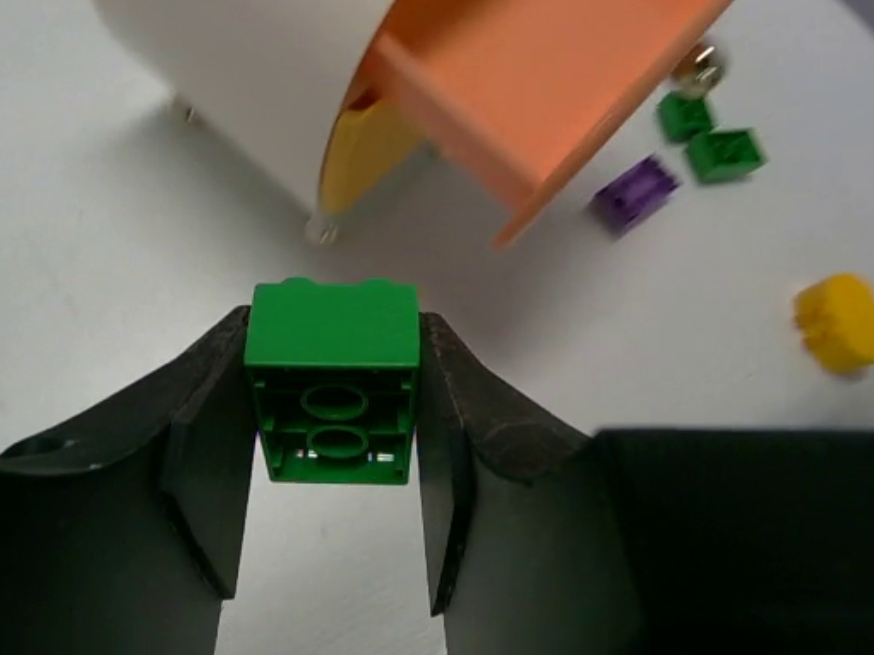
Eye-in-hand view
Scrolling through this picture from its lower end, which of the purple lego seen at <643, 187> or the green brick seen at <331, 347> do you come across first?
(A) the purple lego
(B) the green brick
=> B
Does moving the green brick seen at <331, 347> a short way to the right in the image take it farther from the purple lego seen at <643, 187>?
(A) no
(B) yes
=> A
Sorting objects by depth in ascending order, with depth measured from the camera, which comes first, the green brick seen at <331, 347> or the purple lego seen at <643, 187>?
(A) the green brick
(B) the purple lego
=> A
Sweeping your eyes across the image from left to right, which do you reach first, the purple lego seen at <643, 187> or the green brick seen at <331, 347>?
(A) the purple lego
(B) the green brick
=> B
